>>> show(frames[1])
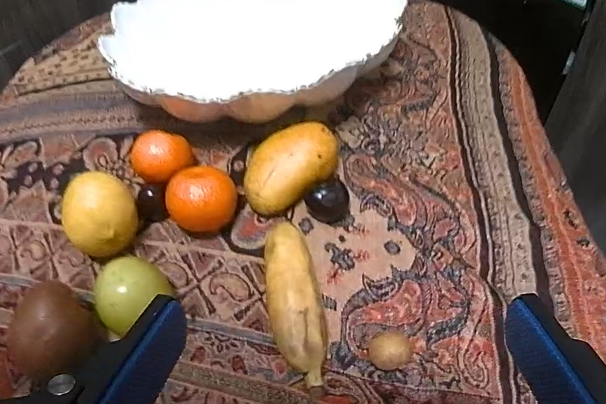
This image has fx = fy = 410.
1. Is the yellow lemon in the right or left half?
Left.
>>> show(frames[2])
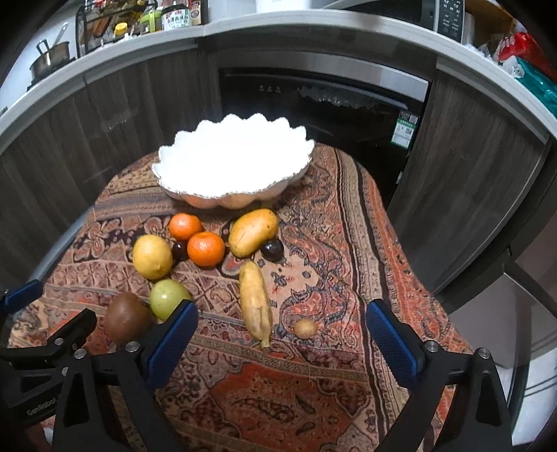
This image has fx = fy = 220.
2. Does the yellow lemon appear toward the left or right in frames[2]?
Left.
